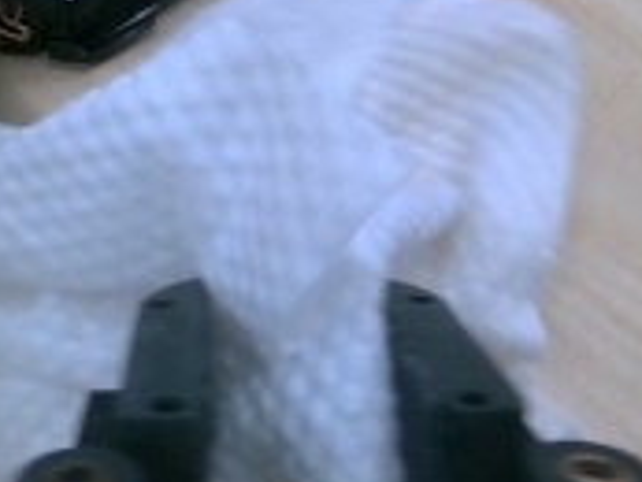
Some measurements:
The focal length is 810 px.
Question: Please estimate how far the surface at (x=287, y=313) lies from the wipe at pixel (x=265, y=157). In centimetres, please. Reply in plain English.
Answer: The distance from the surface at (x=287, y=313) to the wipe at pixel (x=265, y=157) is 1.7cm.

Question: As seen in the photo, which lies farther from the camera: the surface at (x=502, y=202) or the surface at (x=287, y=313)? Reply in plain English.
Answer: Of the surface at (x=502, y=202) and the surface at (x=287, y=313), the one with the larger depth is the surface at (x=502, y=202).

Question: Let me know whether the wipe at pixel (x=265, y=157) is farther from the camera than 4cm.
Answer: Yep.

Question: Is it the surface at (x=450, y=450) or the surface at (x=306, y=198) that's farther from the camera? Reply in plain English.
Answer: Given the surface at (x=450, y=450) and the surface at (x=306, y=198), the farther one from the lens is the surface at (x=306, y=198).

